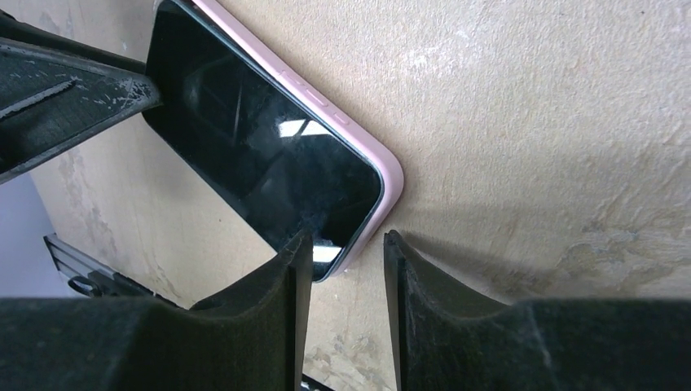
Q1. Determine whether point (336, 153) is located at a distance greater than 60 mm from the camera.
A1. yes

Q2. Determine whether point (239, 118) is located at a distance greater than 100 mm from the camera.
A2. yes

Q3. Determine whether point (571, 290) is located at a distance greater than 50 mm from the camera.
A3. yes

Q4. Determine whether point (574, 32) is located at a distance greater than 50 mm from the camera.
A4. yes

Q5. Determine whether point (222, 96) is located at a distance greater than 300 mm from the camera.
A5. no

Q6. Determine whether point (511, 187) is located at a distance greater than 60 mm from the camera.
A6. yes

